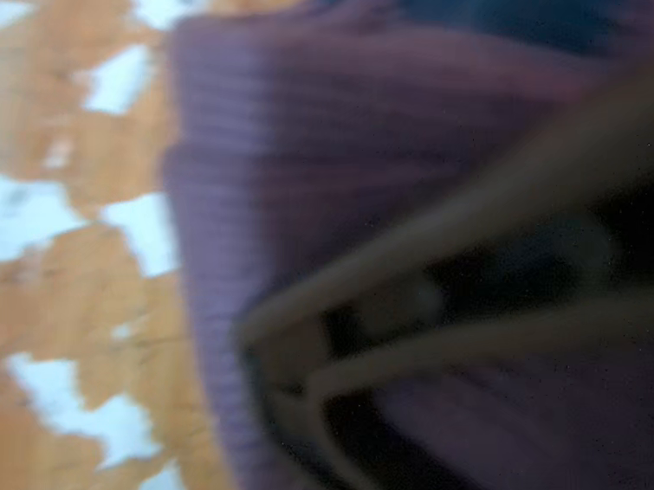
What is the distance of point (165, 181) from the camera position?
84 millimetres

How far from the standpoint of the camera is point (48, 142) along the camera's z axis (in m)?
0.081

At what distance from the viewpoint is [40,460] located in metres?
0.093

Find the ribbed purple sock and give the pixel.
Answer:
[358, 126]

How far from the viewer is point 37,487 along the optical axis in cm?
9.4

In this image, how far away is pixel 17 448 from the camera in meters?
0.092

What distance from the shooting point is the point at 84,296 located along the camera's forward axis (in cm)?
8.8

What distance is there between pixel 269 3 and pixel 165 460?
0.212 feet

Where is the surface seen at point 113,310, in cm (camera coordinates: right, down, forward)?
(-2.8, 0.8, 9.0)

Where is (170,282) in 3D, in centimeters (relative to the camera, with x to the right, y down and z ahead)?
(-2.1, 0.4, 9.0)

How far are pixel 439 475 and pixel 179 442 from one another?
0.049 meters

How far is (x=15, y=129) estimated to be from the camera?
0.080m

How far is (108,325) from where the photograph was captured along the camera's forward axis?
0.090 metres
